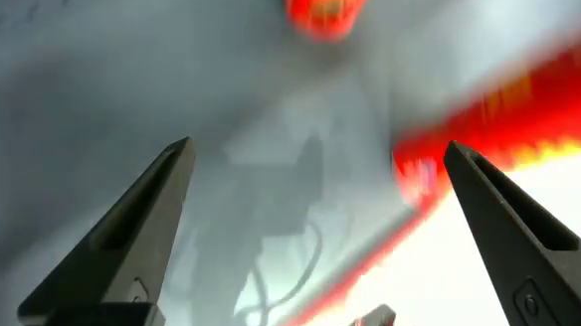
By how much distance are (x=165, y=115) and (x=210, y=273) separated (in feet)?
0.425

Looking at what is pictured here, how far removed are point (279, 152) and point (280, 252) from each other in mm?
80

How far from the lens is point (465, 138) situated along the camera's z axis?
193mm

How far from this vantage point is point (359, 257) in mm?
252

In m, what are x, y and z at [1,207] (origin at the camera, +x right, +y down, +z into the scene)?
(-0.202, 0.031, 0.234)

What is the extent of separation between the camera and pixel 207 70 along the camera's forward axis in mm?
283

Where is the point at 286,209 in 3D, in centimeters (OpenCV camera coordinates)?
(-0.3, 3.7, 25.8)

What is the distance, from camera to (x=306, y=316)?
0.780ft

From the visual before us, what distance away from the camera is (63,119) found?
25.6cm

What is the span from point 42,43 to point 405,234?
13.10 inches

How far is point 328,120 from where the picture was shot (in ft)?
0.927

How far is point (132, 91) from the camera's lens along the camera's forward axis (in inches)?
10.58

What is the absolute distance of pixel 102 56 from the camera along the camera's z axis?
273mm

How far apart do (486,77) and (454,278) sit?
18.8 centimetres

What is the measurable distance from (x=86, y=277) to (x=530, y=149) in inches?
7.49

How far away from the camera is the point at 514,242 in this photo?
0.085 meters

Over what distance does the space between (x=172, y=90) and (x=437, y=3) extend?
267 millimetres

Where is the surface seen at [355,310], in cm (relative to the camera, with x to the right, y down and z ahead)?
(5.1, 11.4, 25.0)

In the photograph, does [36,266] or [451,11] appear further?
[451,11]

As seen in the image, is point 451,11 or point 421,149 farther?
point 451,11
